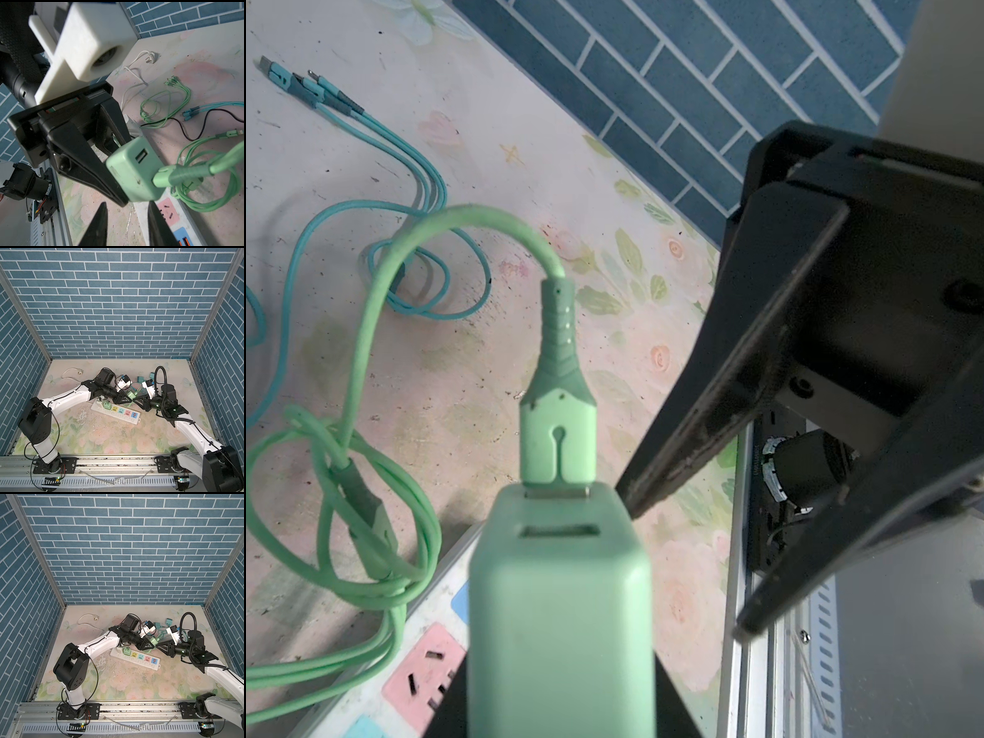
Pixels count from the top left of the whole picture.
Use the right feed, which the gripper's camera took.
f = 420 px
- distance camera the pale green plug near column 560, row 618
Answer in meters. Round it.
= 0.05
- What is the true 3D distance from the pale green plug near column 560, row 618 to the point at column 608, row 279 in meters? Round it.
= 0.37
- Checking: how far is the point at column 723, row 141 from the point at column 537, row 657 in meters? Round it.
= 0.58
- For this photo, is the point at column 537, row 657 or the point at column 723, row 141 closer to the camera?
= point at column 537, row 657
